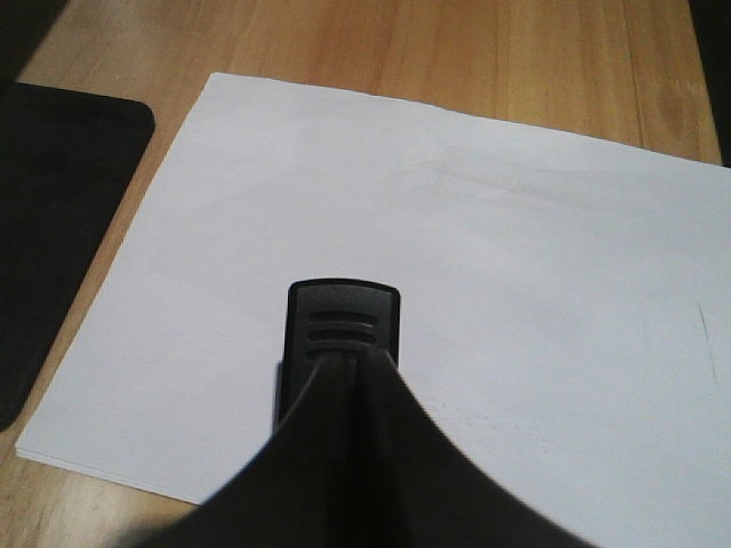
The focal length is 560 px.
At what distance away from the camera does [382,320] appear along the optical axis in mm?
160

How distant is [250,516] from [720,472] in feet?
0.73

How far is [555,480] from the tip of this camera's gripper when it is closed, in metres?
0.14

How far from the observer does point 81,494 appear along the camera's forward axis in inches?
8.74

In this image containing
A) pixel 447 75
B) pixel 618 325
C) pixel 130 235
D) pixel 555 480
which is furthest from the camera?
pixel 447 75

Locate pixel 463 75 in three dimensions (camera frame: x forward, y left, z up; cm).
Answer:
(33.0, -6.6, 10.3)

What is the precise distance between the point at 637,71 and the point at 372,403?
1.038ft

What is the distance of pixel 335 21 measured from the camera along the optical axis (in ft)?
1.17

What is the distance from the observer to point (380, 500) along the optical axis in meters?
0.07

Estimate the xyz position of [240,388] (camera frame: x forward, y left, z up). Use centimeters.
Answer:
(24.0, 4.7, -5.8)

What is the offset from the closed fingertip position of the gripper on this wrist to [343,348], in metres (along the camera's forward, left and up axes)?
(0.040, 0.002, 0.002)

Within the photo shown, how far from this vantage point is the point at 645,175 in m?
0.29

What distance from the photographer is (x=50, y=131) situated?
308mm

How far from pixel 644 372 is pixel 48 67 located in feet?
1.19

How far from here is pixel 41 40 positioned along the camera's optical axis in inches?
14.13

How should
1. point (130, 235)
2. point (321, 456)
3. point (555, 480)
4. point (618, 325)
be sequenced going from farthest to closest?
point (130, 235), point (618, 325), point (555, 480), point (321, 456)

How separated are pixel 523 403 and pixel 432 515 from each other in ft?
0.60

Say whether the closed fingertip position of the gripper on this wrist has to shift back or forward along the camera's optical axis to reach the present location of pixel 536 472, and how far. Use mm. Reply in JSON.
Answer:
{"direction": "forward", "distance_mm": 98}

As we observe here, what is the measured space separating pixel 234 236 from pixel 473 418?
140mm

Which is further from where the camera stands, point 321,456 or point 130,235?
point 130,235

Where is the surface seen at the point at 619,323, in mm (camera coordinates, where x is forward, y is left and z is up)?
(247, -117, -31)

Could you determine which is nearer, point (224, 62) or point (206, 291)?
point (206, 291)

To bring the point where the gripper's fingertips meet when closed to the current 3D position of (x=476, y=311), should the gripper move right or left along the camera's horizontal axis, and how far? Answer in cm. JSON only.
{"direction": "right", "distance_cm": 5.6}

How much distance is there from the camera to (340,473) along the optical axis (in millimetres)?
74

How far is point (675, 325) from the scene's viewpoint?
0.25 metres

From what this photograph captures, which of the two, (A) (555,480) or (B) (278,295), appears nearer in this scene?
(A) (555,480)

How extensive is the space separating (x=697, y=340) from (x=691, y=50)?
0.631 feet
